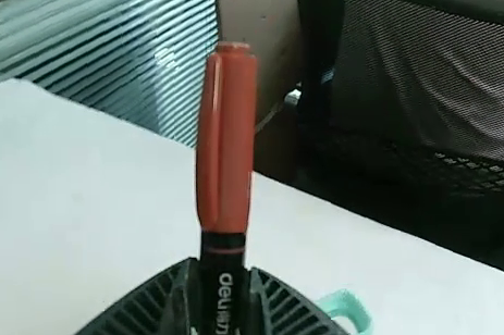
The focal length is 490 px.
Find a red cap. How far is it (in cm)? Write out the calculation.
Location: (228, 106)
Opposite edges: (220, 232), (232, 42)
Size in the image = √((232 - 220)² + (232 - 42)²) = 190 px
True size ≈ 4.9 cm
Depth = focal length · true size / size in the image = 490 · 4.9 / 190 = 12.6 cm
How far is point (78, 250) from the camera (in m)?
0.55
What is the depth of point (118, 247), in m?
0.55
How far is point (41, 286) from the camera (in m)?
0.51
